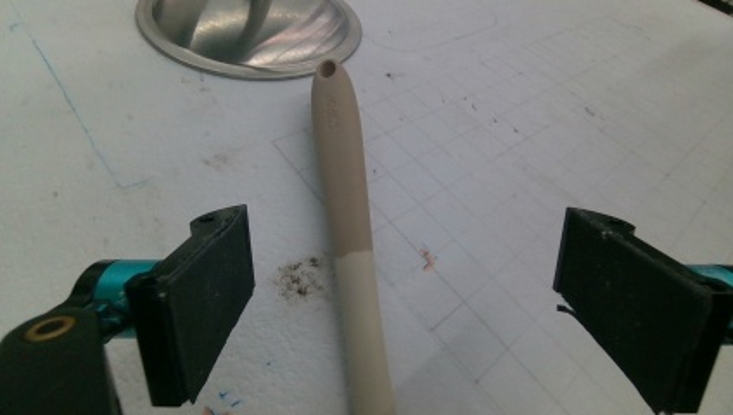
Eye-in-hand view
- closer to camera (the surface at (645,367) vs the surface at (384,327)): the surface at (645,367)
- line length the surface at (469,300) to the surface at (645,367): 90mm
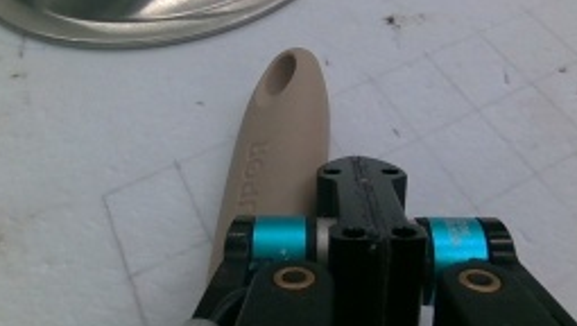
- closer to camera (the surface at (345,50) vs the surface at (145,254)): the surface at (145,254)
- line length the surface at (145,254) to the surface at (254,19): 82mm
